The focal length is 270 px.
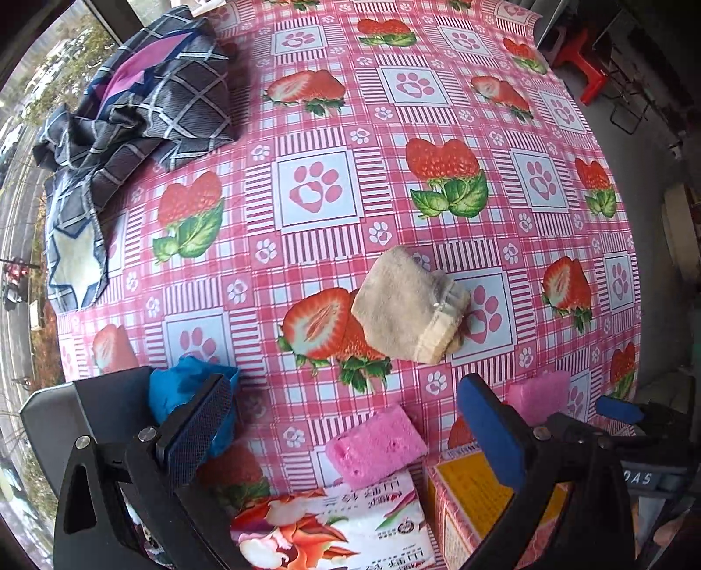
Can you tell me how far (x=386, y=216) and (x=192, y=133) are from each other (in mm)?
195

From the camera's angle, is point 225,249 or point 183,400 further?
point 225,249

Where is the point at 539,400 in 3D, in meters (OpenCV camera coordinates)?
(0.171, 0.088, 0.177)

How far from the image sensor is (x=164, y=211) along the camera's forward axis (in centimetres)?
20.9

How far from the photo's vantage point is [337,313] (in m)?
0.205

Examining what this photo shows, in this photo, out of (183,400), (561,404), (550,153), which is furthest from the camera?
(550,153)

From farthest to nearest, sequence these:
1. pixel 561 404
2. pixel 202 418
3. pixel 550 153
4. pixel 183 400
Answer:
1. pixel 550 153
2. pixel 561 404
3. pixel 183 400
4. pixel 202 418

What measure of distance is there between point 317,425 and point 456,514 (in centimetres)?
12.8

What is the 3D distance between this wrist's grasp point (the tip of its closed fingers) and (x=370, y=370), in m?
0.077

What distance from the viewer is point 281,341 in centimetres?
20.3

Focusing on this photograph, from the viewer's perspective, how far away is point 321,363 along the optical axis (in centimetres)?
20.2

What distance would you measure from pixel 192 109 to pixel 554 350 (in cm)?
41.3

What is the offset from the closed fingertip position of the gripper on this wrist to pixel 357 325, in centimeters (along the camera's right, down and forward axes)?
(1.1, -1.5, 7.4)

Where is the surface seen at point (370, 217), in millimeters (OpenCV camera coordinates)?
(21, -66, 210)

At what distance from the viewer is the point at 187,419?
72 mm

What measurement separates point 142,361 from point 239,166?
20.8 centimetres

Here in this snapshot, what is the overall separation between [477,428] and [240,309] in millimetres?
185

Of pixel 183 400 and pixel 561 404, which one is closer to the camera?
pixel 183 400

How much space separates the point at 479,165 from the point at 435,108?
0.255 feet

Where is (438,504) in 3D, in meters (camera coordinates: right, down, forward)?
(0.069, 0.149, 0.144)

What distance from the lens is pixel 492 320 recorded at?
204 mm

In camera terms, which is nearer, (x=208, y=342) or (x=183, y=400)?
(x=183, y=400)

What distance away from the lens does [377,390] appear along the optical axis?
201 millimetres

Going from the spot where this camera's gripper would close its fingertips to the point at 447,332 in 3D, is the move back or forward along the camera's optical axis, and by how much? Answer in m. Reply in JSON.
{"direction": "forward", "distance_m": 0.036}

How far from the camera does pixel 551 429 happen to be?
6.1 centimetres

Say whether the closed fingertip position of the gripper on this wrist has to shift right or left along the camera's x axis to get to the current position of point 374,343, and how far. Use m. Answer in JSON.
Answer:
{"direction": "right", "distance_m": 0.022}

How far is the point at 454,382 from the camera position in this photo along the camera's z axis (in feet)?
0.658
